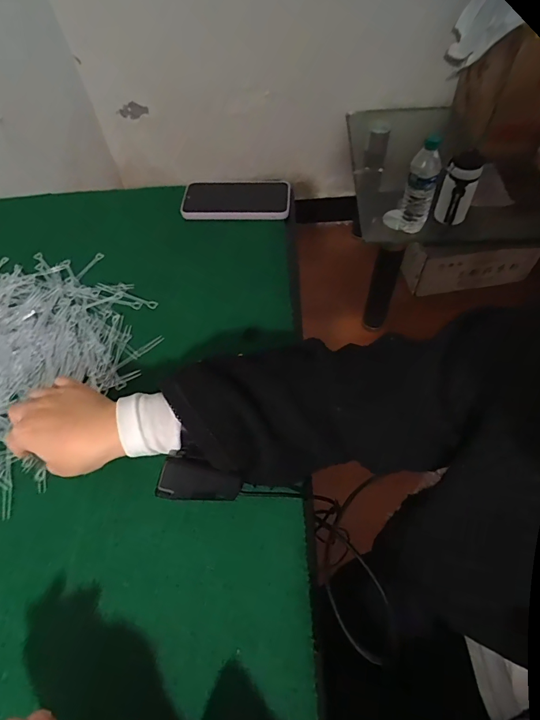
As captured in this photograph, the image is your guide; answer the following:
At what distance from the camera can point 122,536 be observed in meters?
0.374

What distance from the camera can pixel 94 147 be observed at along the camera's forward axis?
1399mm

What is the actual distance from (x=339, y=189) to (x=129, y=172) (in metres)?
0.778

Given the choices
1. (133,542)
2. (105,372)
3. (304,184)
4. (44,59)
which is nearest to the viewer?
(133,542)

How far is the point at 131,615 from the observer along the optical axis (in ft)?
1.114

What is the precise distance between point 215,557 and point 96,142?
4.854ft

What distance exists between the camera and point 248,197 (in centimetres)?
63.6

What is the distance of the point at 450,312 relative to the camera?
1426 mm

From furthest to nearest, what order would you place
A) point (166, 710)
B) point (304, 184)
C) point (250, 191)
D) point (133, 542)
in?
point (304, 184) → point (250, 191) → point (133, 542) → point (166, 710)

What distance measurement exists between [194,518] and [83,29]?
1376 millimetres

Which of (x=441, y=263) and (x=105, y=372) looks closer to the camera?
(x=105, y=372)

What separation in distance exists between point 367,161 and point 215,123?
1.674 feet

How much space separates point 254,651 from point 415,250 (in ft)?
3.835

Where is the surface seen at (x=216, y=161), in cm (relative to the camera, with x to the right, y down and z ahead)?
(-19.2, -70.6, 147.3)

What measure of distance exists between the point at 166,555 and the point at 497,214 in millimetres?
1051

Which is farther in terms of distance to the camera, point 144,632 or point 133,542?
point 133,542

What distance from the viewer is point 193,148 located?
145.7 centimetres

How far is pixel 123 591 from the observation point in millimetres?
349

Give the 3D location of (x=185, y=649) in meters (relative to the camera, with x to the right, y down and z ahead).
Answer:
(-0.067, 0.228, 0.327)

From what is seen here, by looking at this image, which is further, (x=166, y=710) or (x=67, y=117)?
(x=67, y=117)

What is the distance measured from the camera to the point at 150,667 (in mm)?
321

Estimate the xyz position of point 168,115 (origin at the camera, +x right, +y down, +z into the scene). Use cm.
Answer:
(-33.4, -80.8, 137.0)

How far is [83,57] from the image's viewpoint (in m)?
1.203
